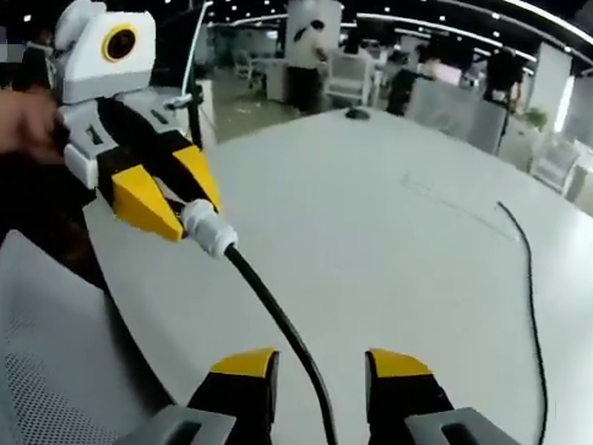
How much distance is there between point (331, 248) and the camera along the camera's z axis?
370 mm

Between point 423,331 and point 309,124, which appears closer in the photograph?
point 423,331

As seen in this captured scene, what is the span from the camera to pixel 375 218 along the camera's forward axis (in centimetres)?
43.1

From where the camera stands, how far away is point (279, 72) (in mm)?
3500

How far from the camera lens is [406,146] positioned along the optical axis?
73.4cm

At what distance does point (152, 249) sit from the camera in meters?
0.35

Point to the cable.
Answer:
[277,320]

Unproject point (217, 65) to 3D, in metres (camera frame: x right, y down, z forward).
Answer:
(-1.646, -3.174, 4.406)

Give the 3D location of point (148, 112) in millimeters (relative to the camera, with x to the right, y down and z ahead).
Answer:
(-105, -77, 150)

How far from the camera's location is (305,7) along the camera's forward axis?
12.526 ft

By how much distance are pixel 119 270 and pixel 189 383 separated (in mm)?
202

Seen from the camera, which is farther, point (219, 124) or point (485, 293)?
point (219, 124)

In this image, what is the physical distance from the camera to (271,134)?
728mm

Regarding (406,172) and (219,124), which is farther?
(219,124)

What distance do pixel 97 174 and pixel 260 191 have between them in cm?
37.3

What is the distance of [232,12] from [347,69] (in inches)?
155.59

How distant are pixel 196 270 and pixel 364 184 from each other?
1.205ft

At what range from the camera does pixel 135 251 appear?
33.9cm
